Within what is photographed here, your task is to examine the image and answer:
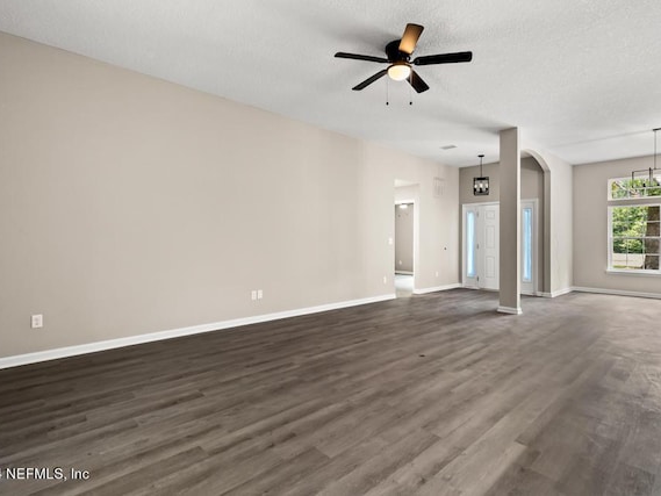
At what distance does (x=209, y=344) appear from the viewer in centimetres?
404

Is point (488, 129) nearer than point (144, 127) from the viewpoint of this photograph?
No

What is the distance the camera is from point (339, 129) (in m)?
6.15

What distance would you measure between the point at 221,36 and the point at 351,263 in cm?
423

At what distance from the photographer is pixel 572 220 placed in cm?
872

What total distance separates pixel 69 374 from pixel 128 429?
4.64ft

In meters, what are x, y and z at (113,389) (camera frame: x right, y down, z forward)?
(-1.78, 1.16, 2.81)

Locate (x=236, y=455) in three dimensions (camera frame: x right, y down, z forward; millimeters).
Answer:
(-528, 1166, 1930)

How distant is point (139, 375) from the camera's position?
10.2 feet

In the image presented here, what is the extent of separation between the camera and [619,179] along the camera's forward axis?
808cm

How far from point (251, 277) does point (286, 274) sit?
632mm

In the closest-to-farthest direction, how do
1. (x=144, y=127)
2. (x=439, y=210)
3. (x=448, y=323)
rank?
(x=144, y=127), (x=448, y=323), (x=439, y=210)

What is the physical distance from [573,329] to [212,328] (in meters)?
5.03

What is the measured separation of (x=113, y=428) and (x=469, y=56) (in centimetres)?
398

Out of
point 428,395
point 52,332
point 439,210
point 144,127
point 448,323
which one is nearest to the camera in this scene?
point 428,395

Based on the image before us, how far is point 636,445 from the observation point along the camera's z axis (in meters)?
2.07

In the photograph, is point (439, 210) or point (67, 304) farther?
point (439, 210)

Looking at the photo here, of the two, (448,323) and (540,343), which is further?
(448,323)

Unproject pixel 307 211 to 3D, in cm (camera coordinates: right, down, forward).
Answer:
(-39, -61, 584)

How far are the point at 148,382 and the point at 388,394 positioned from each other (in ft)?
6.69

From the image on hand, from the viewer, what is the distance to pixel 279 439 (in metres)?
2.09

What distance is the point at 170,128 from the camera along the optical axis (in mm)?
4357

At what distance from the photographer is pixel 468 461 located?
74.6 inches
